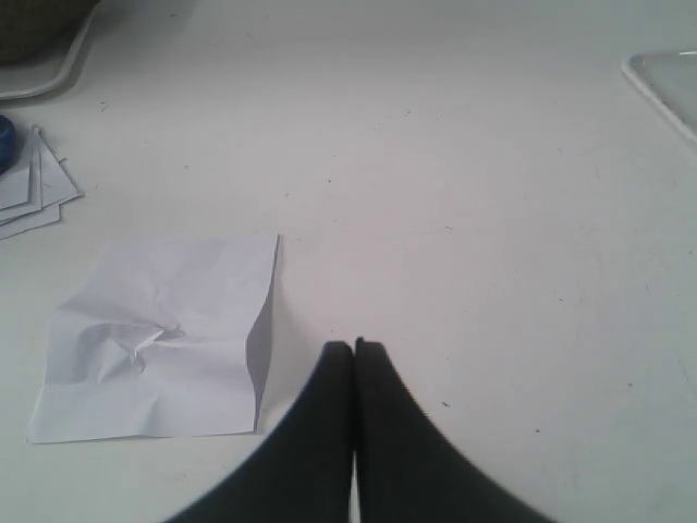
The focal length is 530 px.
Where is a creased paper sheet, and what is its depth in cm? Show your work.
Position in the image: (164, 339)
Opposite edges: (49, 341), (271, 336)
Apparent span = √((271 − 49)² + (341 − 336)²) = 222 px
Physical span ≈ 10.7 cm
Depth = focal length × physical span / apparent span = 530 × 10.7 / 222 = 25.5 cm
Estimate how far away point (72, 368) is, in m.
0.262
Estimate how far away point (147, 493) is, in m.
0.226
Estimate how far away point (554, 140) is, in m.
0.404
